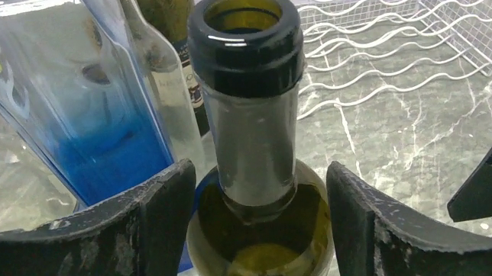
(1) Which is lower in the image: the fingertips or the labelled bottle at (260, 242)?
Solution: The labelled bottle at (260, 242).
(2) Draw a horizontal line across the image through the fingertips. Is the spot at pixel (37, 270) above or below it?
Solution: Below.
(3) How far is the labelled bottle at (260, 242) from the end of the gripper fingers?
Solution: About 0.036m.
